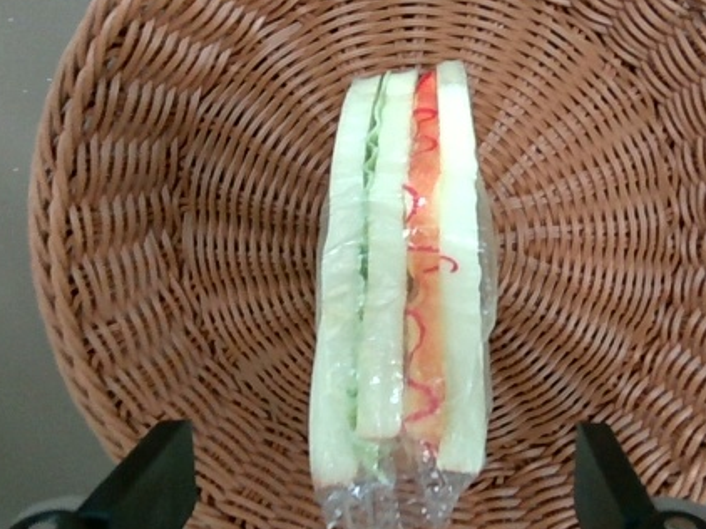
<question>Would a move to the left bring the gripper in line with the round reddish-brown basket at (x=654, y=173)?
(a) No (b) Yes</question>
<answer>a</answer>
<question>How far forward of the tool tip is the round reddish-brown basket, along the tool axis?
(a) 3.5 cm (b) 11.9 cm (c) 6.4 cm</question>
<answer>b</answer>
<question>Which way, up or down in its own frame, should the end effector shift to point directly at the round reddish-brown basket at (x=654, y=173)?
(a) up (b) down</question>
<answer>a</answer>
